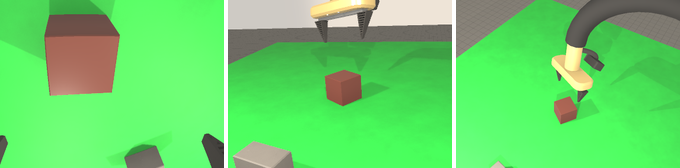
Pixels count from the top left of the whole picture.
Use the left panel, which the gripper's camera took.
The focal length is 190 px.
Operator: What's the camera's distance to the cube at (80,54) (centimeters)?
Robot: Its depth is about 14.8 cm.
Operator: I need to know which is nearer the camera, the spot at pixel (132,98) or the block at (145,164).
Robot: Should be the spot at pixel (132,98).
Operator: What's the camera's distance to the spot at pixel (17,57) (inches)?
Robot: Estimated at 7.7 in.
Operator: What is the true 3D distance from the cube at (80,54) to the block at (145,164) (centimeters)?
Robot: Roughly 27.5 cm.
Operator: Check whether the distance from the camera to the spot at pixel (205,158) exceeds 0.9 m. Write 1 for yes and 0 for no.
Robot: 0
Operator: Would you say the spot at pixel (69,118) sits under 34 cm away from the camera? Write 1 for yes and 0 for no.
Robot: 1
